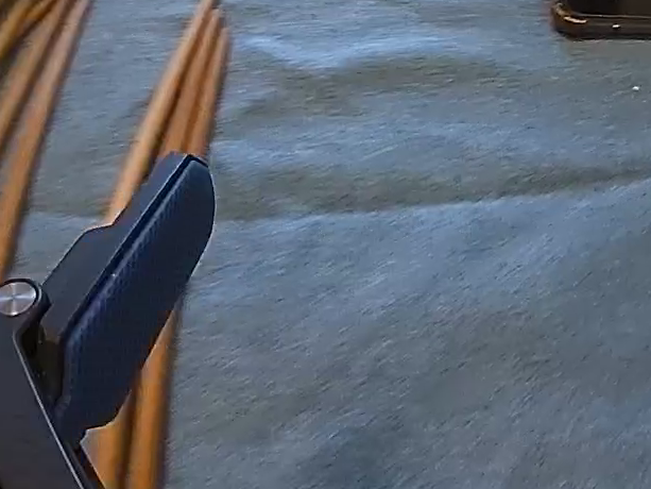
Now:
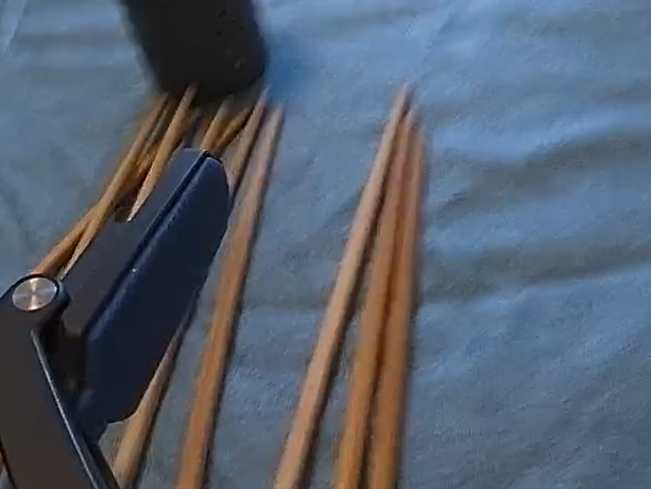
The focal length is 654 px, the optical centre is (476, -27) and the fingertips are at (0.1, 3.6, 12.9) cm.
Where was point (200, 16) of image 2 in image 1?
out of view
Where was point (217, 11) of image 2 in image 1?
out of view
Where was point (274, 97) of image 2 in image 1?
out of view
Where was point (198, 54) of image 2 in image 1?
out of view
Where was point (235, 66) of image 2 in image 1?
out of view
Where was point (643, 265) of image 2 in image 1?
[438, 203]
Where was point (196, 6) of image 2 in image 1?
out of view
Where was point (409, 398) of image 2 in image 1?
[182, 320]
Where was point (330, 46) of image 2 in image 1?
out of view
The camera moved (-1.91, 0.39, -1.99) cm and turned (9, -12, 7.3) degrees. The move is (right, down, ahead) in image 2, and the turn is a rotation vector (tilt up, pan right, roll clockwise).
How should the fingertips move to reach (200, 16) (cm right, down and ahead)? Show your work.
Same point in image 1: out of view, so can't triangulate
Estimated depth ≈ 31.1 cm
Right of the camera ≈ -14.1 cm
Down from the camera ≈ 2.2 cm
Offset = (right, down, depth) - fingertips = (-14.1, 2.2, 31.1) - (0.1, 3.6, 12.9) = (-14.2, -1.4, 18.2) cm
Between the fingers? no
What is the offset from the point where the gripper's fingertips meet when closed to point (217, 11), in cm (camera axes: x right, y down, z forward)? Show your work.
Same point in image 1: out of view, so can't triangulate
Estimated depth ≈ 31.8 cm
Right of the camera ≈ -13.4 cm
Down from the camera ≈ 1.9 cm
Offset = (right, down, depth) - fingertips = (-13.4, 1.9, 31.8) - (0.1, 3.6, 12.9) = (-13.5, -1.7, 18.9) cm
Between the fingers? no
